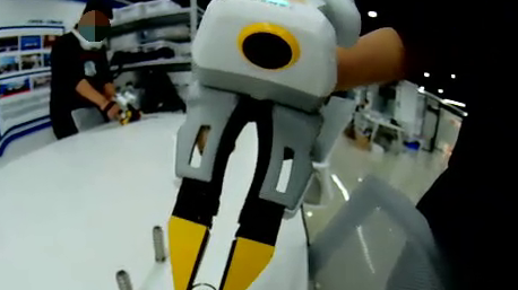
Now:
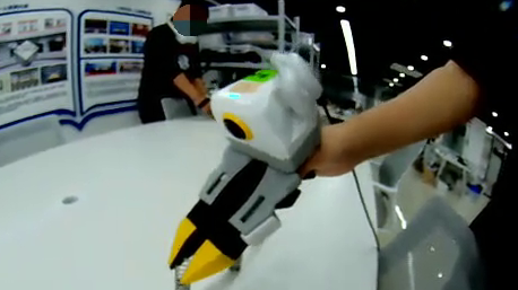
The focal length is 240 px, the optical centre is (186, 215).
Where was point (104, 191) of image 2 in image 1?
[7, 230]
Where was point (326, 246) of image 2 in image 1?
hidden
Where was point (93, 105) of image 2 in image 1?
[10, 128]
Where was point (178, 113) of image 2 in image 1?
[89, 123]
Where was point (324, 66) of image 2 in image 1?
hidden
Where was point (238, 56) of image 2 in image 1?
[151, 54]
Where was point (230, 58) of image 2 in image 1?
[143, 57]
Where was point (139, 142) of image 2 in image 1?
[47, 164]
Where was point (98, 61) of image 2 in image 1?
[12, 80]
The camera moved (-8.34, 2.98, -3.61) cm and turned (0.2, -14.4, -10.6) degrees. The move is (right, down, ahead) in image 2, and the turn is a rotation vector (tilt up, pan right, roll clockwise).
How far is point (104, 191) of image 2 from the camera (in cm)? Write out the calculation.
Same point in image 1: (7, 230)
Lens distortion: too large to triangulate
Depth ≈ 53.8 cm
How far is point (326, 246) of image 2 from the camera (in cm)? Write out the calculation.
Same point in image 1: hidden, so can't triangulate
Depth ≈ 36.5 cm
